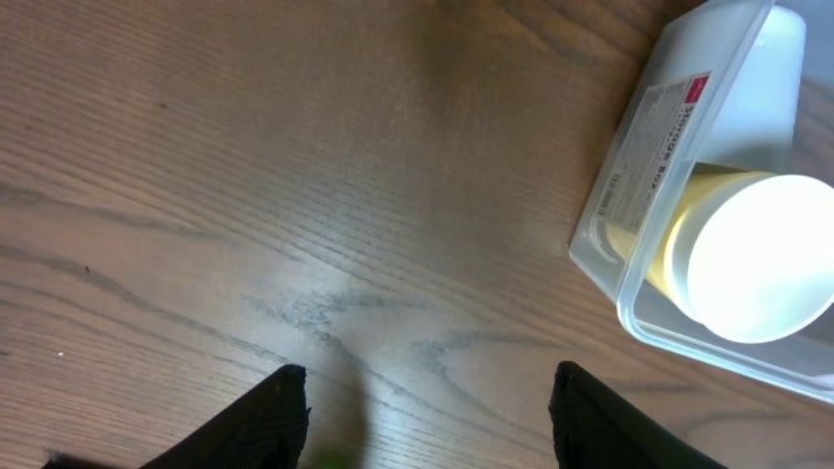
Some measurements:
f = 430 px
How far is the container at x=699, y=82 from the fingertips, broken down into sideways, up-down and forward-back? Right by 12.9 centimetres, up by 5.0 centimetres, forward by 13.5 centimetres.
